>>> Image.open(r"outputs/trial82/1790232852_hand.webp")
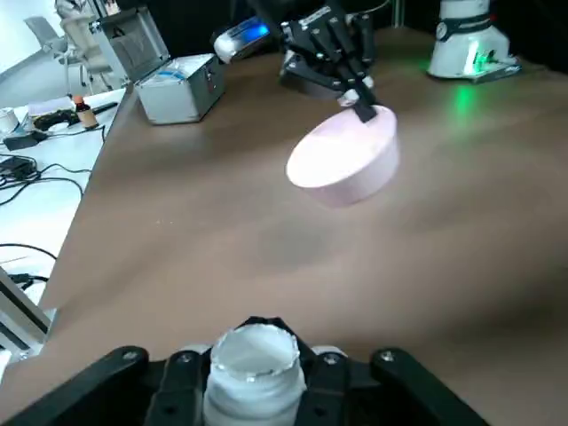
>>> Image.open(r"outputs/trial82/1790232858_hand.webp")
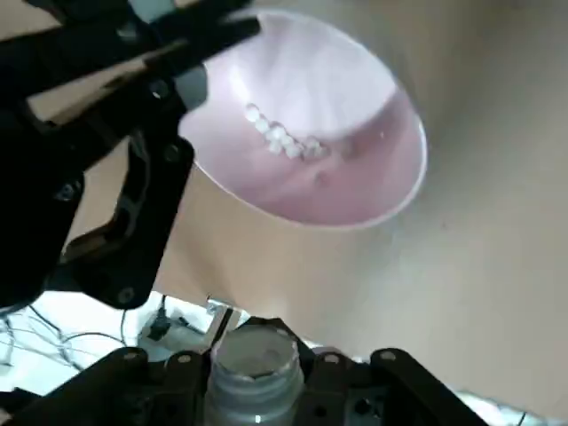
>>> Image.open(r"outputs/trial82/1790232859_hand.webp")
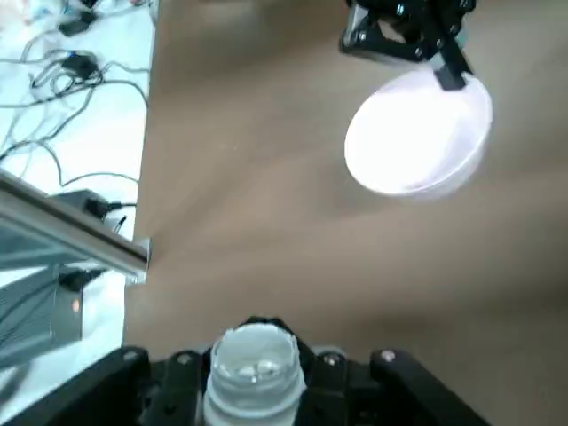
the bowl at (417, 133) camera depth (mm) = 343
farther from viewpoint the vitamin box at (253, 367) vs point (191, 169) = point (191, 169)
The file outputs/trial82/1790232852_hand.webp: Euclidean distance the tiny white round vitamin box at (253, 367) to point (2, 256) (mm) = 722
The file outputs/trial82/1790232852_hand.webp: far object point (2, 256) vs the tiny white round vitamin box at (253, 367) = point (2, 256)
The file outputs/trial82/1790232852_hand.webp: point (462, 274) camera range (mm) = 434
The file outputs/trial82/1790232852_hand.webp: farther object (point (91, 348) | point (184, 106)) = point (184, 106)
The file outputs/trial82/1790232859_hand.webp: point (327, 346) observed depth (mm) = 428
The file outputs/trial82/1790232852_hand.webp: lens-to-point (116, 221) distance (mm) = 647
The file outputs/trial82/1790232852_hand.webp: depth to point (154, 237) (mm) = 590
